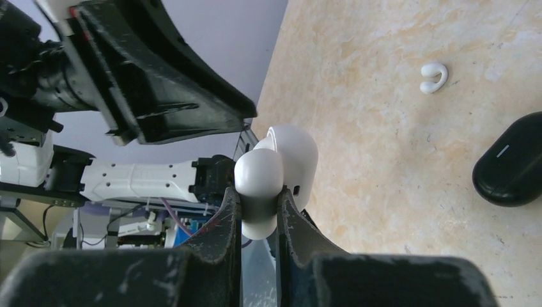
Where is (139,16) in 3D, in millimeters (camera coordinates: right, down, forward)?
(-97, -102, 201)

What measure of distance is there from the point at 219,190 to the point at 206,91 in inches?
12.00

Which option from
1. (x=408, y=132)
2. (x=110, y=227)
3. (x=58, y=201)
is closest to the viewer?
(x=408, y=132)

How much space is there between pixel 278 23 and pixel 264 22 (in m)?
0.036

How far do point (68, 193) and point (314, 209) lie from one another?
1.348 feet

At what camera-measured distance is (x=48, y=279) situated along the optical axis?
0.105 ft

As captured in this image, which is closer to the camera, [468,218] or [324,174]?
[468,218]

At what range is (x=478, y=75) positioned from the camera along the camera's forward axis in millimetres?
225

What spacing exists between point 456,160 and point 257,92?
61.2 centimetres

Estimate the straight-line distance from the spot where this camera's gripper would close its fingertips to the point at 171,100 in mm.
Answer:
102

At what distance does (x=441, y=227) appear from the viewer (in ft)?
0.764

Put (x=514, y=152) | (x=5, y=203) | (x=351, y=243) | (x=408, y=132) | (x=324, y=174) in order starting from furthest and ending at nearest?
(x=5, y=203)
(x=324, y=174)
(x=351, y=243)
(x=408, y=132)
(x=514, y=152)

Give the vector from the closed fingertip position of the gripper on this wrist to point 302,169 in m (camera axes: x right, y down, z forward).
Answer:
(0.022, -0.012, 0.008)

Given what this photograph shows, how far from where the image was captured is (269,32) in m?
0.719

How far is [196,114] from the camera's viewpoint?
19.8 centimetres

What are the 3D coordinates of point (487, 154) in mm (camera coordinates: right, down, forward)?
(150, -1, 190)

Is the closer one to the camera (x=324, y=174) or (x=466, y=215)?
(x=466, y=215)

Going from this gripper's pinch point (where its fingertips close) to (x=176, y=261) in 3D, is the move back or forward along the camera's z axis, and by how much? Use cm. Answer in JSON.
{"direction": "back", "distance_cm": 11.6}

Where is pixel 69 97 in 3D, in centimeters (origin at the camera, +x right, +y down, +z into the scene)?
(-16.4, -4.7, 22.3)

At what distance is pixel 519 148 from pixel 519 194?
2.8 cm

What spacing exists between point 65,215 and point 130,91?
30.42 inches

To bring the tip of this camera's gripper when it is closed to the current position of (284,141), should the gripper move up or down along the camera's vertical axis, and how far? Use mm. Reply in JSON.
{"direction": "up", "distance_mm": 28}

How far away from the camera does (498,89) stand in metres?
0.209

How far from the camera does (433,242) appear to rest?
0.780 feet

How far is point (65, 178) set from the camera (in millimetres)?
465

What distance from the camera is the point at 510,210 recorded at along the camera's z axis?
0.625 ft

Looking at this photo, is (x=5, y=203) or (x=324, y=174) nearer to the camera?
(x=324, y=174)
